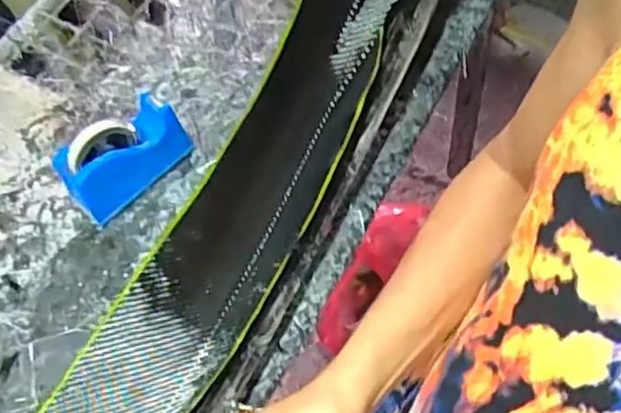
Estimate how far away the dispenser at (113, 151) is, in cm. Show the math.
Edge pixels: (70, 197), (174, 111)
True size ~ 16.7 cm
Size in pixels = sqrt((174 - 70)**2 + (197 - 111)**2) = 135 px
Focal length ~ 630 px
Depth = focal length * true size / size in pixels = 630 * 16.7 / 135 = 77.9 cm
